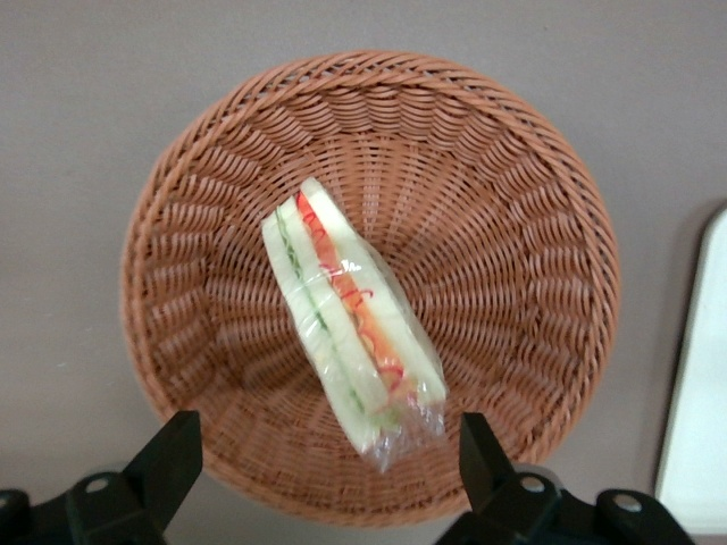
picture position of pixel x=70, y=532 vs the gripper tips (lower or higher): lower
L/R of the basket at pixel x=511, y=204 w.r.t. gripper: right
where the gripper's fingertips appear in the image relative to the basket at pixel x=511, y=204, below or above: below
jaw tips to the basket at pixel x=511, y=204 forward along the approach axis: 5 in
